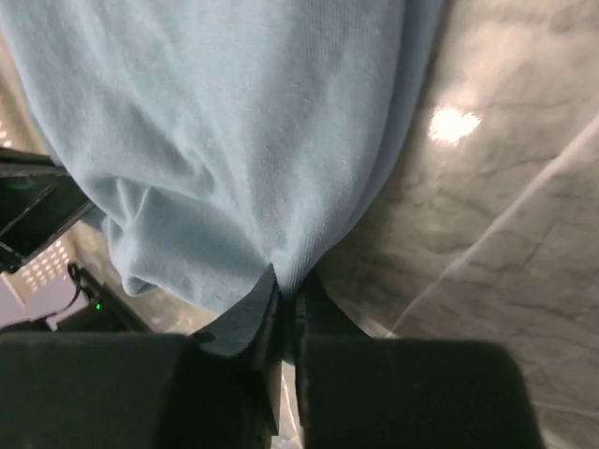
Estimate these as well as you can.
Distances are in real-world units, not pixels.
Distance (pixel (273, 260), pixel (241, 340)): 6 cm
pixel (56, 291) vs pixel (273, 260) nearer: pixel (273, 260)
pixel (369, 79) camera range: 9 cm
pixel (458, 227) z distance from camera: 10 cm
